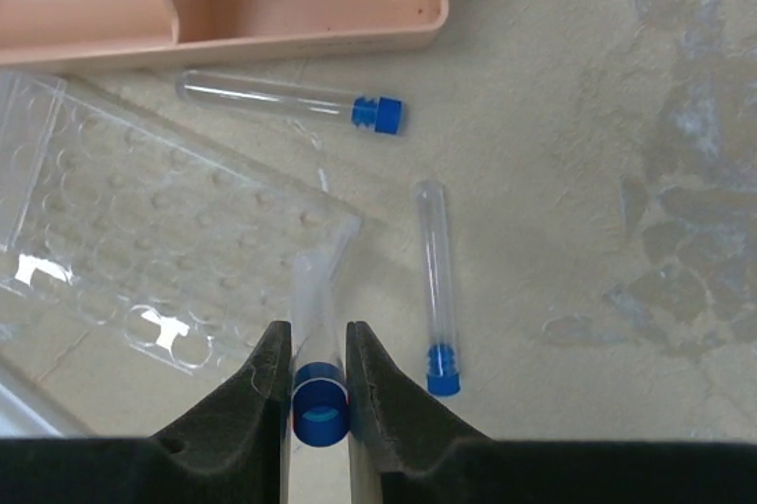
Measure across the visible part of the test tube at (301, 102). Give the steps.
Real size ~ 8.7 cm
Edge pixels: (177, 83), (402, 118)
Size in pixels = sqrt((402 - 177)**2 + (118 - 83)**2) = 228 px
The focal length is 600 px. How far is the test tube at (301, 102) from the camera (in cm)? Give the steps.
Depth = focal length * real size / size in pixels = 600 * 8.7 / 228 = 22.9 cm
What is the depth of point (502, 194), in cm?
22.6
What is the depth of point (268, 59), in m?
0.214
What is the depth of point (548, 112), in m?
0.218
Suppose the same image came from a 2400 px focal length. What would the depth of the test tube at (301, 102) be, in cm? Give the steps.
Depth = focal length * real size / size in pixels = 2400 * 8.7 / 228 = 91.6 cm
